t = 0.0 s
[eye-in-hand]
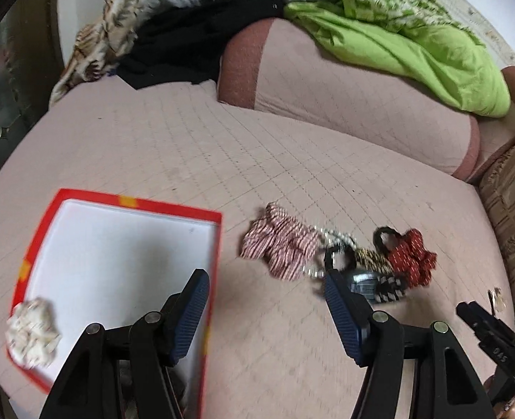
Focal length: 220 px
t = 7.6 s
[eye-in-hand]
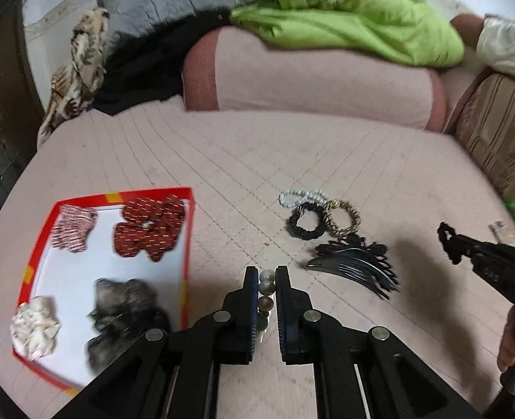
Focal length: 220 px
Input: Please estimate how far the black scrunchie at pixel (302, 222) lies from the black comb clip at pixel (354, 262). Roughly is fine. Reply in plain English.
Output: About 0.09 metres, straight-line.
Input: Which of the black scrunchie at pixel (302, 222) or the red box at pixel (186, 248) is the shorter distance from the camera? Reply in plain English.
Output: The closer one is the red box.
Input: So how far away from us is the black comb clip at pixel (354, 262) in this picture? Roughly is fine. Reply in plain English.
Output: The camera is 0.22 metres from the black comb clip at pixel (354, 262).
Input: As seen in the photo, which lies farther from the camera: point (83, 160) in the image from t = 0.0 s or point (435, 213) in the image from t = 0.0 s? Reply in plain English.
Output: Point (435, 213) in the image from t = 0.0 s is the more distant one.
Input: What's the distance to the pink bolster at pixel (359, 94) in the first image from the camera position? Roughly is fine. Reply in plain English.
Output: Approximately 0.40 metres.
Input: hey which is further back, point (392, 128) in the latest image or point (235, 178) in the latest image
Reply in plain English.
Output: Point (392, 128) in the latest image is the farther one.
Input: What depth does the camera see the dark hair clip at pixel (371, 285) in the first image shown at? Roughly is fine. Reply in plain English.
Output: I'd say 0.22 metres.
